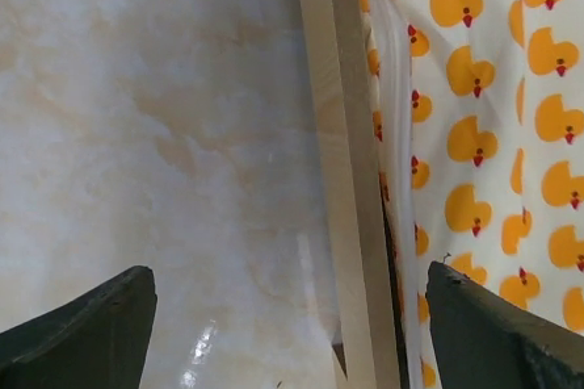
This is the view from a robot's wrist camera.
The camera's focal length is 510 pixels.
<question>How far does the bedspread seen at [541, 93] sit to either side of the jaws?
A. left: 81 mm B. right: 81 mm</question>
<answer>B</answer>
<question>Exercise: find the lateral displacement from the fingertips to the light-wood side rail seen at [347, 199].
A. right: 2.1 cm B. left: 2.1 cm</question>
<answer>A</answer>
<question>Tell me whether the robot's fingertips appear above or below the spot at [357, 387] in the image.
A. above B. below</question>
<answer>A</answer>
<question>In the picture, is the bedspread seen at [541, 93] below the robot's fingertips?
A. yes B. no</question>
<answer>B</answer>
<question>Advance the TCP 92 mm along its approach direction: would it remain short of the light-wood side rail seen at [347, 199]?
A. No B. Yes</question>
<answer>A</answer>
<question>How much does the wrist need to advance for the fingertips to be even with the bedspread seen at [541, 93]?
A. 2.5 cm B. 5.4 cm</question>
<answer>B</answer>
